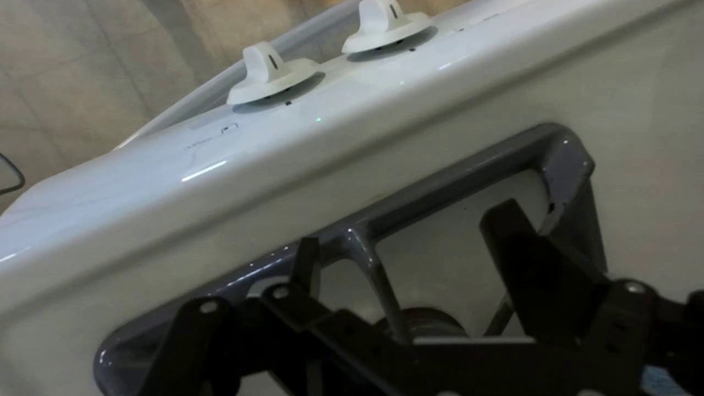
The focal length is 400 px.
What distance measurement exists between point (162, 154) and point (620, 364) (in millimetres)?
212

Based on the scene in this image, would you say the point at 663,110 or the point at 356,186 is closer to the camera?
the point at 356,186

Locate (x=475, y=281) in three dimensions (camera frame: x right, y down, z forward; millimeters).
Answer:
(73, 49, 244)

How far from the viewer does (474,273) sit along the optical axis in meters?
0.24

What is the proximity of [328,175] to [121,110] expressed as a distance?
100.0 centimetres

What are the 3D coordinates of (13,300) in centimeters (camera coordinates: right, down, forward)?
(-13.8, 4.0, 16.3)

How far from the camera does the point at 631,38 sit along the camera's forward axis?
0.21 m

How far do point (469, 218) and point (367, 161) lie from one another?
75mm

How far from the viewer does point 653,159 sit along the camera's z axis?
0.24 metres

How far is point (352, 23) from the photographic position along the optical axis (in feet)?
1.02

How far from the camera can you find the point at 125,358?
17.7cm

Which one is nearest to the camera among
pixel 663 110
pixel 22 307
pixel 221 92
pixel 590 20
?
pixel 22 307

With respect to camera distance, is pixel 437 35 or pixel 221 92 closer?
pixel 437 35

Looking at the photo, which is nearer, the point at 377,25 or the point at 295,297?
the point at 295,297

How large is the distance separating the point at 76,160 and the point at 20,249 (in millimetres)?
1004

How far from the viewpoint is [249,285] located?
0.627 ft

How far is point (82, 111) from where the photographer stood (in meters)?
0.97

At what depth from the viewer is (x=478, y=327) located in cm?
25.2

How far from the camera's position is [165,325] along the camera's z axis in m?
0.18

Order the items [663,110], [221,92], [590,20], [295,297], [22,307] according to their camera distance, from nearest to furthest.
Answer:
[295,297], [22,307], [590,20], [663,110], [221,92]

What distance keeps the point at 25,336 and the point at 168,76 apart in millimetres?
964

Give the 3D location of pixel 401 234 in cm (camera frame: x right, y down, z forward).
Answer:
(2.7, 1.9, 22.5)

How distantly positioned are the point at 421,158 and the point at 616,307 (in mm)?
118
